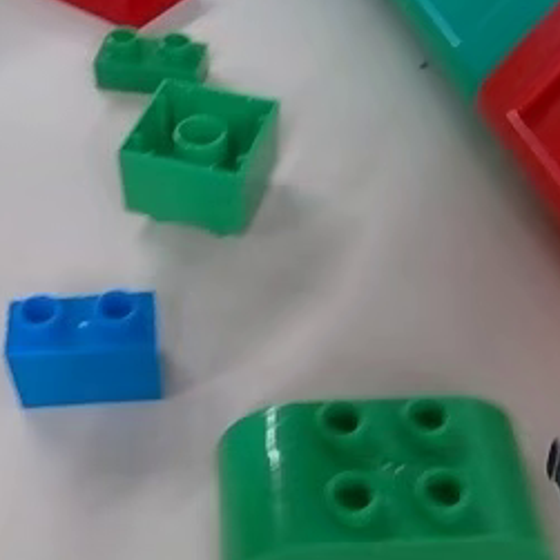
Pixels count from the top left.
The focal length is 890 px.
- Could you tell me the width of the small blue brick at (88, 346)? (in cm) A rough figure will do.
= 3
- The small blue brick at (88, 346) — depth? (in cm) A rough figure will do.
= 18
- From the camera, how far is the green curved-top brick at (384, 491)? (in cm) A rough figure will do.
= 16
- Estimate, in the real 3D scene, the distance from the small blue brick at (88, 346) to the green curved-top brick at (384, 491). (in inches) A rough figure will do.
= 3
